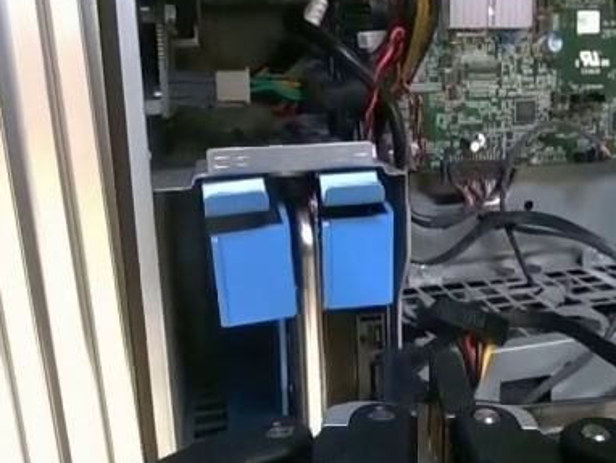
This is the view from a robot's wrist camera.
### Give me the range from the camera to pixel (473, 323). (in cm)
Roughly 18.4cm.

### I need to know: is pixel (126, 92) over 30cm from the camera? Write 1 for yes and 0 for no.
0

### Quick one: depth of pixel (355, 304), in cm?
Pixel (355, 304) sits about 18.2cm away.

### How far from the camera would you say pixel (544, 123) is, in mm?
The camera is 317mm from pixel (544, 123).

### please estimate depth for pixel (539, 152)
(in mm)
328mm.

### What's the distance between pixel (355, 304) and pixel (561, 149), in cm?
Straight line: 20.2cm.

